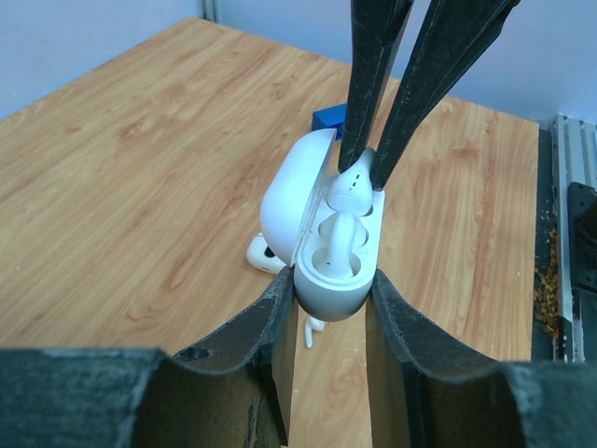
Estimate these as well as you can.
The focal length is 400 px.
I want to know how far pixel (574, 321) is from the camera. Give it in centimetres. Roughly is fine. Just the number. 41
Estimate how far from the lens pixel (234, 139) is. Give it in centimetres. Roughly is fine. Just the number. 58
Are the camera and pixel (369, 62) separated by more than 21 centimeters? No
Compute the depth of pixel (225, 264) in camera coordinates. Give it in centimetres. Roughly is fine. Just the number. 44
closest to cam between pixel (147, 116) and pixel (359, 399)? pixel (359, 399)
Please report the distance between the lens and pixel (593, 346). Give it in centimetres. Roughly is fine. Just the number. 39
